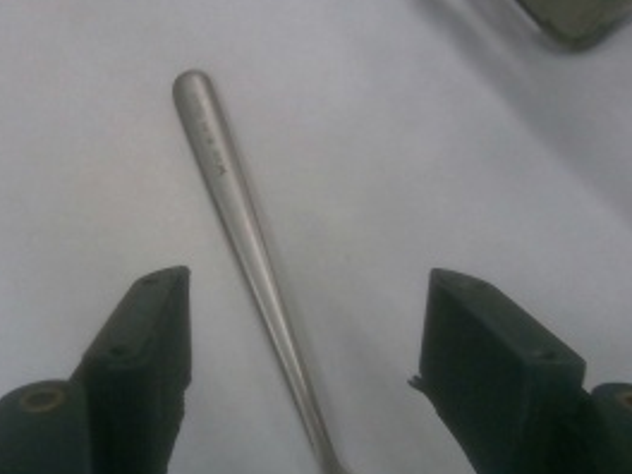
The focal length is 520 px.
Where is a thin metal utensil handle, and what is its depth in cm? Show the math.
Position in the image: (199, 108)
Endpoints: (186, 72), (332, 462)
Size in the image = sqrt((332 - 186)**2 + (462 - 72)**2) = 416 px
Actual size ~ 12.9 cm
Depth = focal length * actual size / size in the image = 520 * 12.9 / 416 = 16.1 cm
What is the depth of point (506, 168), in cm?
15.3
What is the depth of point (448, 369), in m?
0.093
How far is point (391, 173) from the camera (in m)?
0.157
